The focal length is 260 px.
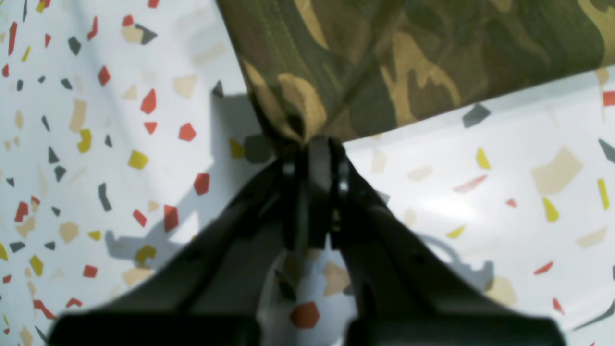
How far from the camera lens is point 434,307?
0.051 metres

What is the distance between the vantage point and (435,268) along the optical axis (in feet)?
0.199

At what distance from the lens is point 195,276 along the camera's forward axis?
5.7 centimetres
